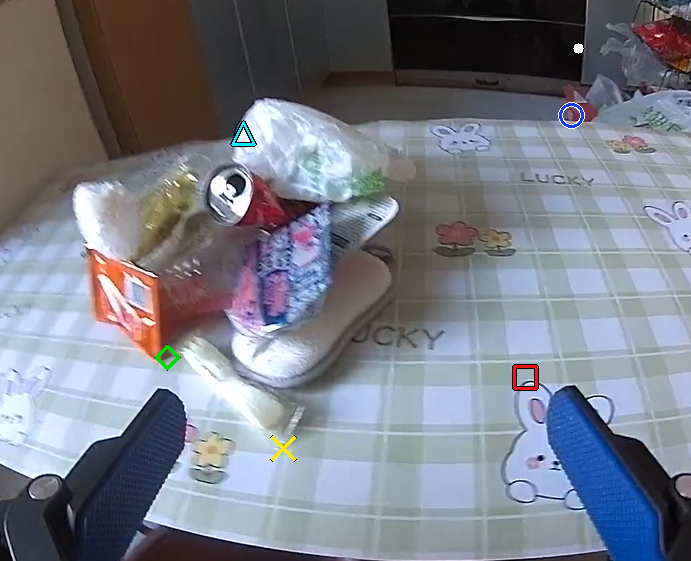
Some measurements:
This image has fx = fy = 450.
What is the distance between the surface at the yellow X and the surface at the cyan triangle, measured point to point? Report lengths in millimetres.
275 mm
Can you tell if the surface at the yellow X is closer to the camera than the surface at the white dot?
yes
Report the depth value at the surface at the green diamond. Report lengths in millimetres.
371 mm
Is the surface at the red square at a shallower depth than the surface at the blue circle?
yes
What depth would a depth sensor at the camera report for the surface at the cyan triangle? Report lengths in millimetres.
395 mm
